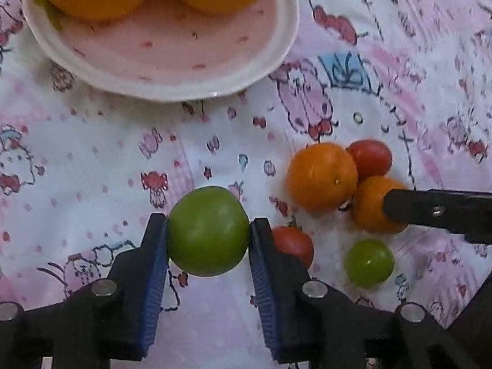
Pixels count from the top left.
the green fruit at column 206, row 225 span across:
28 mm
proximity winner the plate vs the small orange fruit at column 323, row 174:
the small orange fruit
